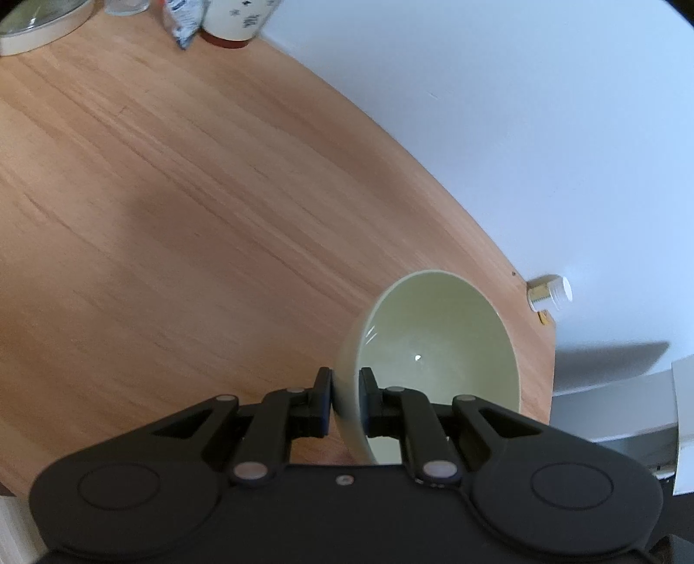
<question>Depth of the pale green bowl at (438, 347) from the viewer? No need to be exact.</question>
<answer>approximately 7 inches</answer>
<question>Tell me the distance between the small white-capped bottle at (549, 295) and point (292, 372). No need to be exact.</question>
<answer>approximately 16 inches</answer>
<question>Quick one: depth of the wooden table at (174, 194)? No need to be exact.</question>
<answer>approximately 8 inches</answer>
<question>How far is the small white-capped bottle at (549, 295) from me, looking through this camera? No need to be exact.</question>
<answer>approximately 17 inches</answer>
<question>What's the depth to point (440, 183)? No need to be exact.</question>
<answer>approximately 16 inches</answer>
